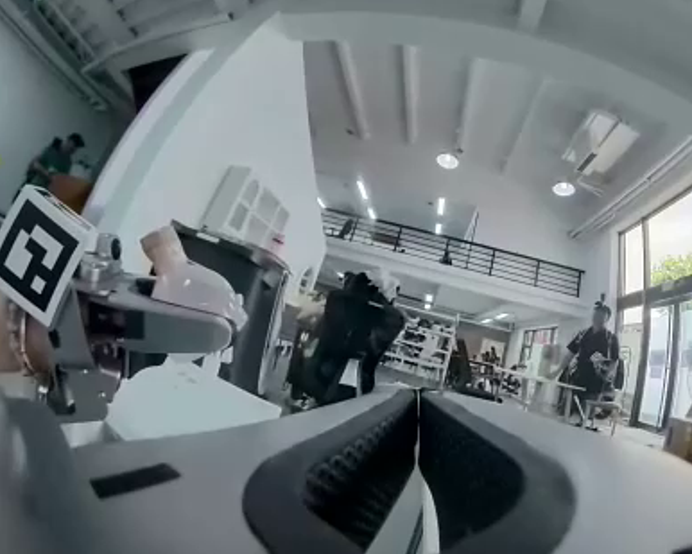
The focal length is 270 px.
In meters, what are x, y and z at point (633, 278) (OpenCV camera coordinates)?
(6.286, 0.207, 3.813)

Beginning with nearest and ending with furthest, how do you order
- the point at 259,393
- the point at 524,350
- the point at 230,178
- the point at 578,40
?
the point at 578,40
the point at 259,393
the point at 230,178
the point at 524,350

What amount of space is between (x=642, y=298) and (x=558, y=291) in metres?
2.24

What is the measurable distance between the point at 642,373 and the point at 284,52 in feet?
25.42

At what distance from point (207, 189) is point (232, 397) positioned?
2116 millimetres

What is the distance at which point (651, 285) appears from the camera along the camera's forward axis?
10.338 feet

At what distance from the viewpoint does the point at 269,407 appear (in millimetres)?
904

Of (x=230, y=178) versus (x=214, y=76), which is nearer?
(x=214, y=76)

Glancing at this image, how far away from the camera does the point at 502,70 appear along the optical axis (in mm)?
3664

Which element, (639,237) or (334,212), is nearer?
(639,237)

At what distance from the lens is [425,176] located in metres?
6.72

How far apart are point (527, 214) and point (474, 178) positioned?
1.85 m

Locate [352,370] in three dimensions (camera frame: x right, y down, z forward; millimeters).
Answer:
(23, 555, 1600)

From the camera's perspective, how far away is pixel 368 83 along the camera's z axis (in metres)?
5.36

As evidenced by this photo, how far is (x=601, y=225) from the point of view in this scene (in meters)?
4.67

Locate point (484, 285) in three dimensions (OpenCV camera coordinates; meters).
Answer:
(3.357, 0.271, 5.979)

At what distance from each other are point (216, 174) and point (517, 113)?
19.074 ft

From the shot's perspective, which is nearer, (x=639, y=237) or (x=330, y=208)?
(x=639, y=237)

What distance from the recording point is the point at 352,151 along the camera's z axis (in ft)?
23.63

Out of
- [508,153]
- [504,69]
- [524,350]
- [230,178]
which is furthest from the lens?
[524,350]

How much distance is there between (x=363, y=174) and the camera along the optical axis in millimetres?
7173

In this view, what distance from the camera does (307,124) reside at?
11.803 ft

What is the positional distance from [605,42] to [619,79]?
0.23 m
